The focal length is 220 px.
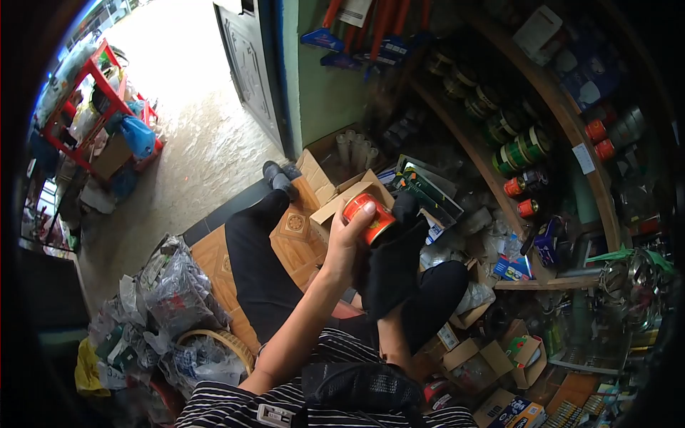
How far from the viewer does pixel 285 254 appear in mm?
994

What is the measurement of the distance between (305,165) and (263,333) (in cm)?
69.7

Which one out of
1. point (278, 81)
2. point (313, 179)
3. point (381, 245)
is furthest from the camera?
point (313, 179)

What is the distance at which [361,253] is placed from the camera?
0.326 metres

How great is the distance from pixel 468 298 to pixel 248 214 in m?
1.030

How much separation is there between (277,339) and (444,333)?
86.7cm

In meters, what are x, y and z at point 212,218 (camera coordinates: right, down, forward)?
(-0.736, -0.005, 0.969)

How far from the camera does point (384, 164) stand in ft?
3.204

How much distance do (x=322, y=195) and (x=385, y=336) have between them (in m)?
0.688

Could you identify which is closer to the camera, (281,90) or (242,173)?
(281,90)

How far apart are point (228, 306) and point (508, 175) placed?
133.0 cm

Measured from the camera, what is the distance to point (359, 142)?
0.946 meters

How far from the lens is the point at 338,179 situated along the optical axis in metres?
1.153

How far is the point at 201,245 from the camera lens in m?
0.929

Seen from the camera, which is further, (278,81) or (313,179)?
(313,179)

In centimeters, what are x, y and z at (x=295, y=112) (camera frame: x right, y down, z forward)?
(-20.6, -37.2, 67.9)

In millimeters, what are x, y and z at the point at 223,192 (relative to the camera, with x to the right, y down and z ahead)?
(-715, -150, 1042)

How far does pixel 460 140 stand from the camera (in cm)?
65.3

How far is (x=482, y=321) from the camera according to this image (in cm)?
90.6

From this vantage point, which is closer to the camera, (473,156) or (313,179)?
(473,156)

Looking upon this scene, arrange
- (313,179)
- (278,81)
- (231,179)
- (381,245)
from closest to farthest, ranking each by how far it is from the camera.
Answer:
(381,245) → (278,81) → (313,179) → (231,179)

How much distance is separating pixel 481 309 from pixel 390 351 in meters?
0.813

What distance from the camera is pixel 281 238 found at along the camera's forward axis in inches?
39.90
